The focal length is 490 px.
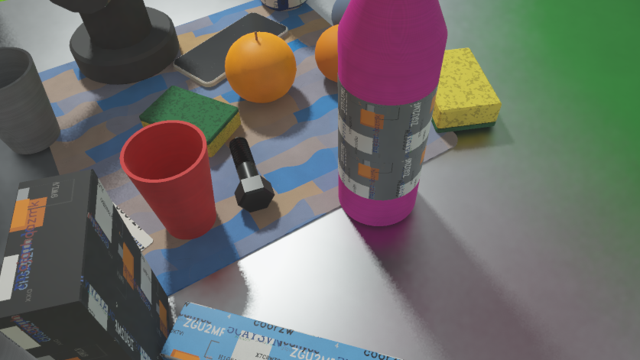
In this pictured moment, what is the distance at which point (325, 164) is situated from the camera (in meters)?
0.511

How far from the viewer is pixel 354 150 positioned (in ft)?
1.296

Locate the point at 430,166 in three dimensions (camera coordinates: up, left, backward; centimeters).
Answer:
(1.4, -11.5, -50.8)

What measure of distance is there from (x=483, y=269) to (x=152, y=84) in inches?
17.14

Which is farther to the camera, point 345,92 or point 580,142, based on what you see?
point 580,142

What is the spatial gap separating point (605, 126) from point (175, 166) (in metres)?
0.456

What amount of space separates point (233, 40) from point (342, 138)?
0.311 meters

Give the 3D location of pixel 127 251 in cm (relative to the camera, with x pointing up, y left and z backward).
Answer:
(-4.7, 12.8, -32.8)

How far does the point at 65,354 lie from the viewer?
0.271 metres

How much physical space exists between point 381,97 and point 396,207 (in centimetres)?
13.3

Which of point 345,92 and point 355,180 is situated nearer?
point 345,92

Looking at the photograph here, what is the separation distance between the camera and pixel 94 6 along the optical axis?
1.736ft

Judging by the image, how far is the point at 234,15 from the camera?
69.6 centimetres

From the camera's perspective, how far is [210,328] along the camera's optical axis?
0.361 meters

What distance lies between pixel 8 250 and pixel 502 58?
56.7 cm

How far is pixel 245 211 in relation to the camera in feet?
1.562

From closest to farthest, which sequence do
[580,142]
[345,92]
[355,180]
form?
[345,92]
[355,180]
[580,142]

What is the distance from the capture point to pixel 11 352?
0.342 m

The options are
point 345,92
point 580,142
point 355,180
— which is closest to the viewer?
point 345,92

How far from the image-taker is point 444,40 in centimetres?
32.9

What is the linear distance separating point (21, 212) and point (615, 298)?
440 millimetres

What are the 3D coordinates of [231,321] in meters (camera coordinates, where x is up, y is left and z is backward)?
(-0.104, 0.065, -0.364)
